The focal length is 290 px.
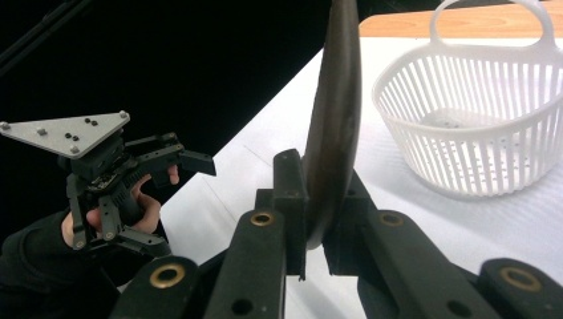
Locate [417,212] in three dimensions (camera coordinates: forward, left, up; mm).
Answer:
(274, -130, -50)

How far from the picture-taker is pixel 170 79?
1108 millimetres

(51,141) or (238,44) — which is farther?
(238,44)

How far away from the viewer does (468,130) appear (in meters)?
0.19

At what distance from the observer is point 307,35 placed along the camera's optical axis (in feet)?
4.45

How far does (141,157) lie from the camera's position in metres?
0.30

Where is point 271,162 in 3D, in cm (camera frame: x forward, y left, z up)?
(45.2, 1.5, -0.6)

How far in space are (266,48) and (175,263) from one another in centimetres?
131.1

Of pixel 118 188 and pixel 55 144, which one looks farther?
pixel 118 188

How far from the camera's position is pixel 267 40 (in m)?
1.26

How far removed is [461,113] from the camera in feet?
1.00

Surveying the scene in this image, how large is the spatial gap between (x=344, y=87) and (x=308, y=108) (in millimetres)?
435

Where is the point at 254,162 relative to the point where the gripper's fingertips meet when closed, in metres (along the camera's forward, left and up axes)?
(0.365, 0.053, 0.000)

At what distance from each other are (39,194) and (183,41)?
733 millimetres

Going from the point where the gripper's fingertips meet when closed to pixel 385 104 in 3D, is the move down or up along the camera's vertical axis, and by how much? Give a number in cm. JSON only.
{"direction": "up", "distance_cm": 6.2}

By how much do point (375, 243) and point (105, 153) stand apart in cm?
27.5

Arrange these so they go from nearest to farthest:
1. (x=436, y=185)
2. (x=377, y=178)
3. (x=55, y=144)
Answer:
(x=55, y=144), (x=436, y=185), (x=377, y=178)

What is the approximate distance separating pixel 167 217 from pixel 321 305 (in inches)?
13.65

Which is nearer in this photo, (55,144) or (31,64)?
(55,144)

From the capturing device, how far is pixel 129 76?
103.2 cm

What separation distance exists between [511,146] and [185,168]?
288mm

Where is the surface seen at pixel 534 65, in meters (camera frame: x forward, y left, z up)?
(0.209, -0.185, 0.068)

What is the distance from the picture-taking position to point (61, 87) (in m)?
0.94

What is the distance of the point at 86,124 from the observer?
0.26m

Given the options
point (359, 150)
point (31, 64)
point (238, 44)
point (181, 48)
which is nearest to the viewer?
point (359, 150)

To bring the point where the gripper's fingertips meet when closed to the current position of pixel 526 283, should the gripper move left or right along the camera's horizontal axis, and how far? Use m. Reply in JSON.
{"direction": "right", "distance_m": 0.037}

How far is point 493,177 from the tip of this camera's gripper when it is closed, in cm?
19.1
